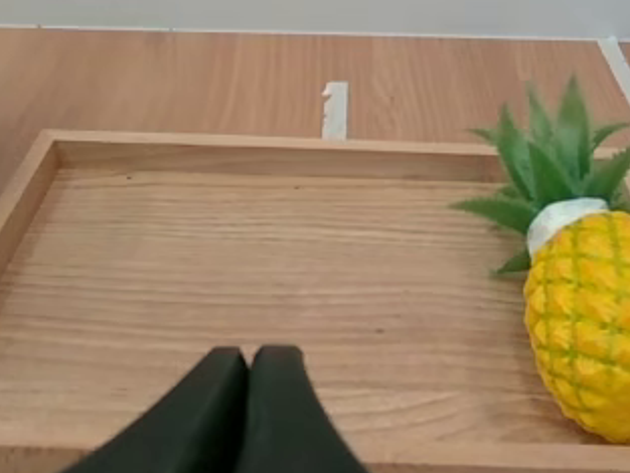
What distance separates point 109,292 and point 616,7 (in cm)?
33.8

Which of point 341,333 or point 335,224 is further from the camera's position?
point 335,224

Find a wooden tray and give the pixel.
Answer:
(135, 292)

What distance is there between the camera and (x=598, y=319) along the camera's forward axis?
0.702 ft

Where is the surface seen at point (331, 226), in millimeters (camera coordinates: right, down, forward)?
(7, -5, 321)

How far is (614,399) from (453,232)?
0.378 ft

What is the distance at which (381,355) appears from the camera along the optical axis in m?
0.27

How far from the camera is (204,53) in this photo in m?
0.45

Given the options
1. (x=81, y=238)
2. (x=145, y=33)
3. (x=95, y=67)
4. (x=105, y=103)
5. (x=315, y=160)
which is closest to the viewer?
(x=81, y=238)

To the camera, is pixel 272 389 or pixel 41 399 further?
pixel 41 399

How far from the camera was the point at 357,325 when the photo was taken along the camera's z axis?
0.28m

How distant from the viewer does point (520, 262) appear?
0.28 metres

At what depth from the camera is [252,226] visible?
321 mm

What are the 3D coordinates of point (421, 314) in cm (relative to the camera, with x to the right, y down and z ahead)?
(3.9, 2.8, 28.4)

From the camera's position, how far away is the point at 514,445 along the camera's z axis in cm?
22.5

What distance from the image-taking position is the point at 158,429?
3.42 inches

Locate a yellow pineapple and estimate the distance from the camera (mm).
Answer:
[620, 314], 211 mm

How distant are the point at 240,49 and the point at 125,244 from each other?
0.610ft

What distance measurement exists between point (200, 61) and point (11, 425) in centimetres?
26.6
